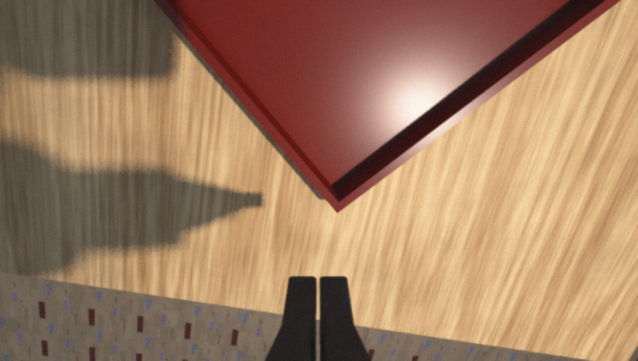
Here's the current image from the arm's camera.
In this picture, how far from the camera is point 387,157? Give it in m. approximately 0.179m
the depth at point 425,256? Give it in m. approximately 0.211m
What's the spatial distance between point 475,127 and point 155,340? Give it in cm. approximately 156.0cm
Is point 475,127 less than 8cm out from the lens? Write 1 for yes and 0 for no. 0
